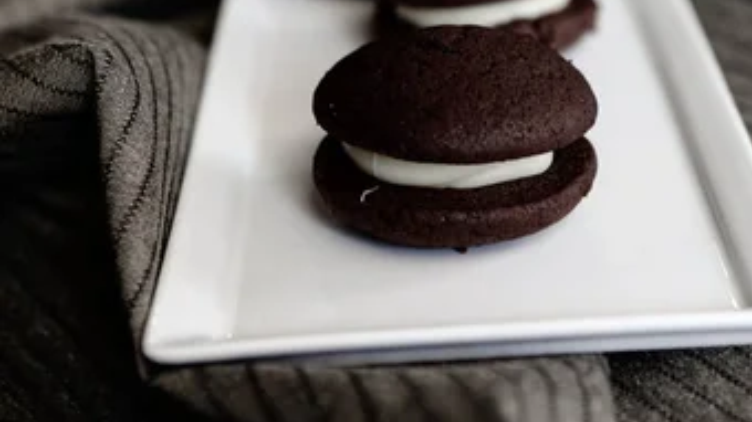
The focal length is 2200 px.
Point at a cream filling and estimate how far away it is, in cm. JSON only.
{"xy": [445, 171], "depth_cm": 52.8}
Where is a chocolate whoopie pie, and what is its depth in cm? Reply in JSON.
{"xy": [454, 138], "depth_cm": 51.9}
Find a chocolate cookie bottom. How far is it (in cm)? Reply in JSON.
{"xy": [452, 204], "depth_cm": 52.2}
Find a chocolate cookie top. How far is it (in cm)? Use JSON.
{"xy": [456, 98], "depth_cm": 52.6}
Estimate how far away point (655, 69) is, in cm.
61.9
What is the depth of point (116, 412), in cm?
51.3
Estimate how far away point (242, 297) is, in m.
0.523
